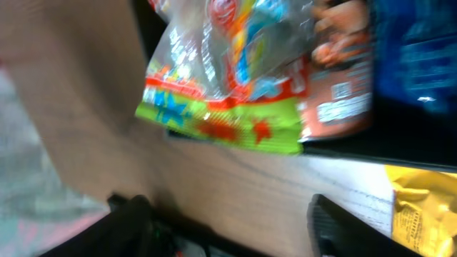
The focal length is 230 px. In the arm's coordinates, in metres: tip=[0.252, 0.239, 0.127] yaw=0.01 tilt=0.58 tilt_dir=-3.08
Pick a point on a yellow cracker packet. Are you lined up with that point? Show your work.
Yellow cracker packet: pixel (424, 222)
Where the gripper would land: (273, 157)
Error right in the picture: about 0.088 m
Error up in the picture: about -0.051 m
Picture right, in the arm's axes = (cos(yaw), sin(yaw)) = (cos(0.01), sin(0.01)) = (1.000, 0.010)
Picture up, in the arm's axes = (-sin(yaw), cos(yaw)) = (-0.010, 1.000)
Move = error right * picture right + error up * picture up = 0.088 * (1.000, 0.010) + (-0.051) * (-0.010, 1.000) = (0.089, -0.050) m
Goal = tip + move = (0.252, 0.239) + (0.089, -0.050) = (0.341, 0.189) m
Distance to move = sqrt(0.089^2 + (-0.050)^2) = 0.102 m
Lined up (within 0.02 m)? 0.102 >= 0.02, so no
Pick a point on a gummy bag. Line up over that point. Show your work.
Gummy bag: pixel (227, 76)
Where the gripper would land: (273, 157)
Error right in the picture: about -0.035 m
Error up in the picture: about 0.041 m
Picture right, in the arm's axes = (cos(yaw), sin(yaw)) = (cos(0.01), sin(0.01)) = (1.000, 0.010)
Picture up, in the arm's axes = (-sin(yaw), cos(yaw)) = (-0.010, 1.000)
Move = error right * picture right + error up * picture up = -0.035 * (1.000, 0.010) + 0.041 * (-0.010, 1.000) = (-0.035, 0.041) m
Goal = tip + move = (0.252, 0.239) + (-0.035, 0.041) = (0.217, 0.280) m
Distance to move = sqrt((-0.035)^2 + 0.041^2) = 0.054 m
Lined up before the move (within 0.02 m)? 0.054 >= 0.02, so no
